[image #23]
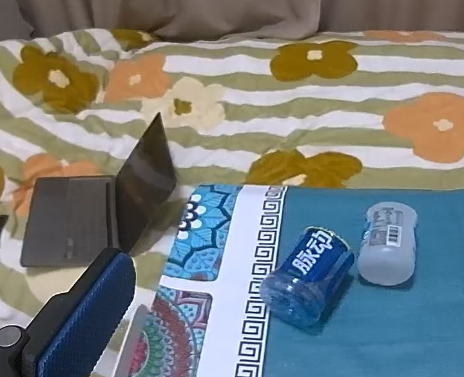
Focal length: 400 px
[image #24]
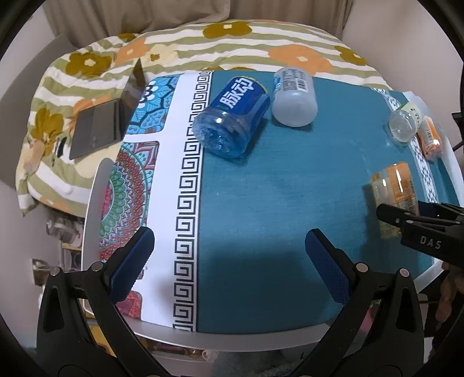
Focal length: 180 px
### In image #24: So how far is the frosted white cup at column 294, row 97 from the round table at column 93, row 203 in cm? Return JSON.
{"result_cm": 27.0}

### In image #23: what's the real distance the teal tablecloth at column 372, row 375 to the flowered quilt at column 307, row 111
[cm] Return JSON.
{"result_cm": 74.9}

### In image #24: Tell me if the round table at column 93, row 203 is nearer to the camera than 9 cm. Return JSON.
{"result": false}

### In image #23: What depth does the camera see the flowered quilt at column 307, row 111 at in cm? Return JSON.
{"result_cm": 97.3}

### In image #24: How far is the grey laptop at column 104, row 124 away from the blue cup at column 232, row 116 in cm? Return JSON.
{"result_cm": 58.5}

